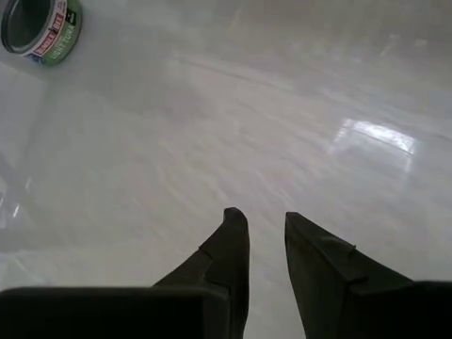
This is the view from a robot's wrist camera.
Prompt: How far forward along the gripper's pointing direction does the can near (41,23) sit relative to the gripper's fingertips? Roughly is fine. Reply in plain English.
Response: Roughly 23 cm ahead of the tips.

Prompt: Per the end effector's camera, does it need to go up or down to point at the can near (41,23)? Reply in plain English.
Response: The gripper should go up.

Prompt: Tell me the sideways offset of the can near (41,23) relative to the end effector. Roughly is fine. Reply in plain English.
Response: 20 cm to the left, approximately.

